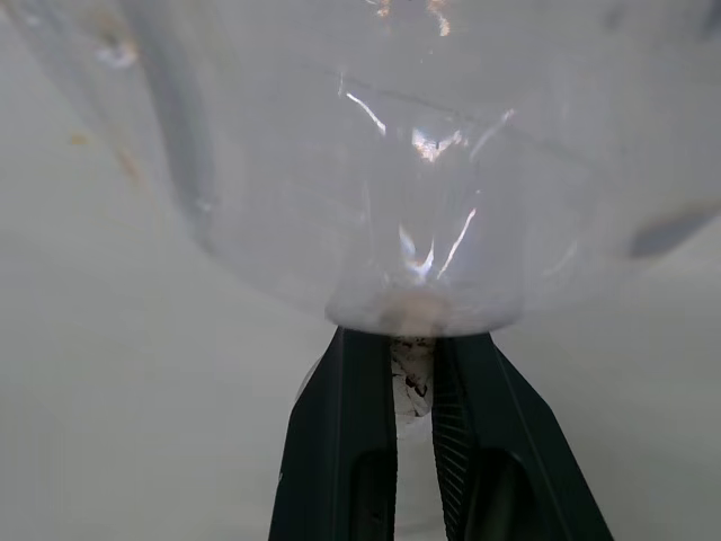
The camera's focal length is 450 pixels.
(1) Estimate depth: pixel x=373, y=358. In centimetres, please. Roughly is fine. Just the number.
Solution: 7
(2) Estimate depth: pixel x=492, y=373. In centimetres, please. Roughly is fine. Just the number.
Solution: 7
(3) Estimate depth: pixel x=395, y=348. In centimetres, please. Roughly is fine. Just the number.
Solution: 8
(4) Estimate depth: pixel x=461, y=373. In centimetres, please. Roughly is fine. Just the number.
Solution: 7
